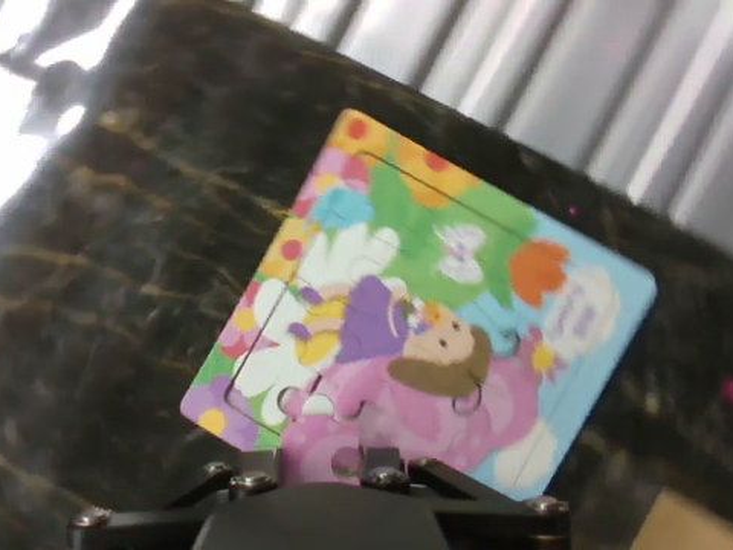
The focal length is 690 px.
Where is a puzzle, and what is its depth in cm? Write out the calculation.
Position in the image: (434, 323)
Endpoints: (261, 261), (575, 436)
Apparent size = √((575 - 261)² + (436 - 261)²) = 359 px
Actual size ≈ 15.0 cm
Depth = focal length × actual size / apparent size = 690 × 15.0 / 359 = 28.8 cm
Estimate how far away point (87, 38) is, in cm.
29.8
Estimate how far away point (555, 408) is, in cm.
28.9
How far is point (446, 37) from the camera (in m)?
0.30
